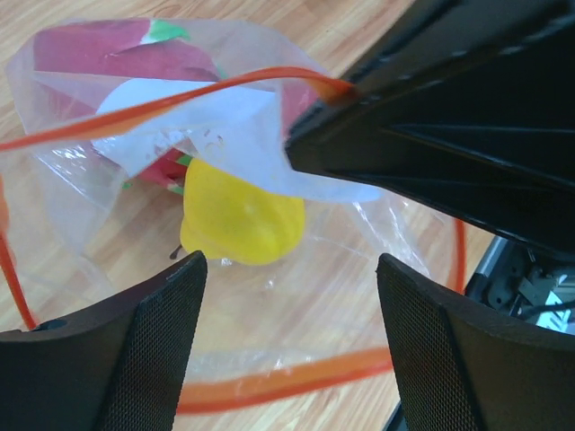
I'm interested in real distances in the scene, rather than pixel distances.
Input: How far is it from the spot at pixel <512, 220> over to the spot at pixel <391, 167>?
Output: 1.2 in
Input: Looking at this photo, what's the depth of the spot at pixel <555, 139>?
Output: 2.6 in
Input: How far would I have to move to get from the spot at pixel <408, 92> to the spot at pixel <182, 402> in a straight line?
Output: 10.4 in
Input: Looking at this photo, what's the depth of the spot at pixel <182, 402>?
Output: 9.9 in
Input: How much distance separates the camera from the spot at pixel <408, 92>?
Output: 2.5 in
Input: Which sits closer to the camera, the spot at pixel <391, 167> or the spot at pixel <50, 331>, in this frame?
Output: The spot at pixel <50, 331>
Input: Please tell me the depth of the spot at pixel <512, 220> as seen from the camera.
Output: 3.3 in
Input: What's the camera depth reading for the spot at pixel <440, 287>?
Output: 4.2 in
